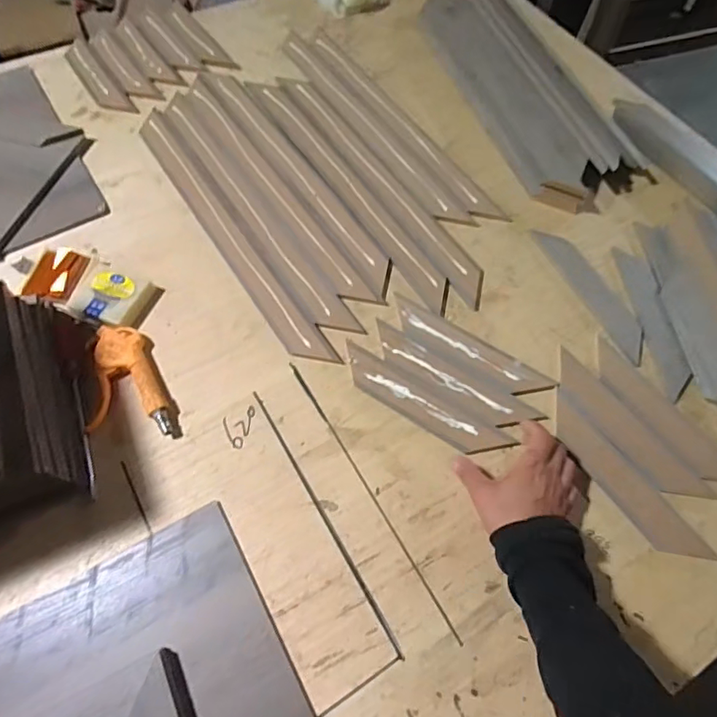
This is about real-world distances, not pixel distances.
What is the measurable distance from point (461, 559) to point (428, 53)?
795 mm

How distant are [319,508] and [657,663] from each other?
1.143 feet

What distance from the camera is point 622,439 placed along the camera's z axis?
0.518 meters

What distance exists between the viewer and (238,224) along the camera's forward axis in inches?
26.35

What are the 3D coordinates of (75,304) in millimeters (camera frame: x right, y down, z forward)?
(-331, -63, 605)

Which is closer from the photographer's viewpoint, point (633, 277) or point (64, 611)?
point (64, 611)

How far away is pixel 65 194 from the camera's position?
70.6 cm

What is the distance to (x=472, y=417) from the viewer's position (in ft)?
1.762

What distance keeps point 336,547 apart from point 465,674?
6.39 inches

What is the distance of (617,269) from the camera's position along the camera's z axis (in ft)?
2.085

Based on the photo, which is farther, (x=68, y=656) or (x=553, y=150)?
(x=553, y=150)

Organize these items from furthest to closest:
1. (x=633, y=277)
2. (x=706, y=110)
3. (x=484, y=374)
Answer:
(x=706, y=110), (x=633, y=277), (x=484, y=374)

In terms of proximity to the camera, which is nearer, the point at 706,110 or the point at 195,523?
the point at 195,523

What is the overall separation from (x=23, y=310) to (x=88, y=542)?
27.1 centimetres

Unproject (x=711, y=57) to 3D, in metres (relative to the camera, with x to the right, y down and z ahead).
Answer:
(1.494, -1.272, 2.018)

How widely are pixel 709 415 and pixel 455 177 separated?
1.489 feet

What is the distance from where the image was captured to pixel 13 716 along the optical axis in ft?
1.370

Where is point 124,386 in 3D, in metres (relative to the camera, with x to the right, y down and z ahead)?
(-0.262, 0.032, 0.571)

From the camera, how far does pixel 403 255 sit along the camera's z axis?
0.647 meters

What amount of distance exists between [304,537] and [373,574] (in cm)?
7.8

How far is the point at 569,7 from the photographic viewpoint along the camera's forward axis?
5.477 feet

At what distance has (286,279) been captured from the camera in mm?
628

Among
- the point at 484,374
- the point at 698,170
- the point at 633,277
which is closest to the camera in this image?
the point at 484,374
